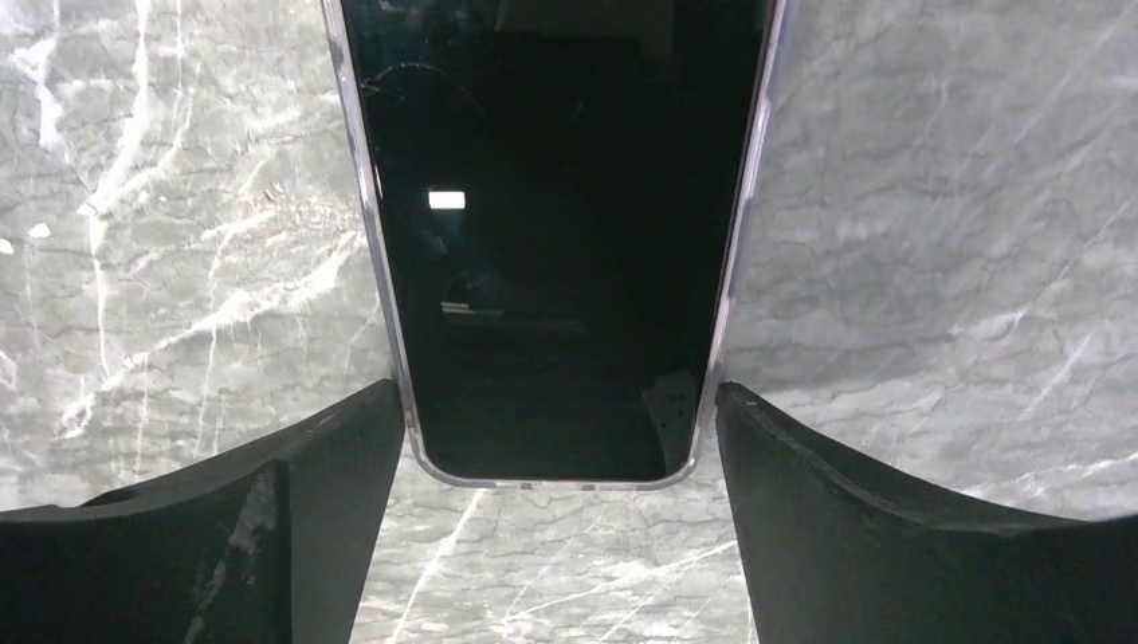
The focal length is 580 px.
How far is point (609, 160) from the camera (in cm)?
11.5
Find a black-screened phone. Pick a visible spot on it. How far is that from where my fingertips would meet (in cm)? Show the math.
Where the fingertips would meet: pixel (557, 392), depth: about 14.9 cm
Black-screened phone: pixel (552, 201), depth: about 12.0 cm
Ahead = object depth - fingertip depth = 12.0 - 14.9 = -2.9 cm
Right of the fingertips: about 0.0 cm
Down from the fingertips: about -4.3 cm
Total distance = sqrt(ahead^2 + right^2 + down^2) = sqrt((-2.9)^2 + 0.0^2 + (-4.3)^2) = 5.2 cm
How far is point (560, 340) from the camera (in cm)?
13.9
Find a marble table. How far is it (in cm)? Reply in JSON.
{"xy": [941, 201], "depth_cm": 12.3}
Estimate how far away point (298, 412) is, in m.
0.157
